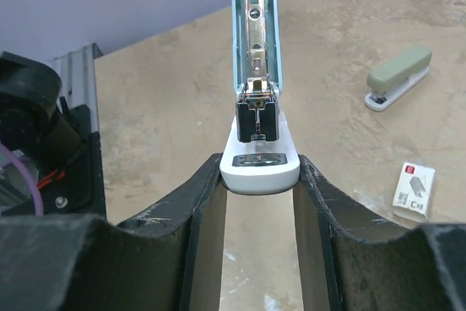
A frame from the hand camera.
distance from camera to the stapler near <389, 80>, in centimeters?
About 38.6 centimeters.
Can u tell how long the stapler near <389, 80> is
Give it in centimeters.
About 10.1 centimeters.
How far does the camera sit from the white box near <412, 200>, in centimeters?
About 31.5 centimeters.
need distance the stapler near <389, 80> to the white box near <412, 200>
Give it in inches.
About 5.6 inches.
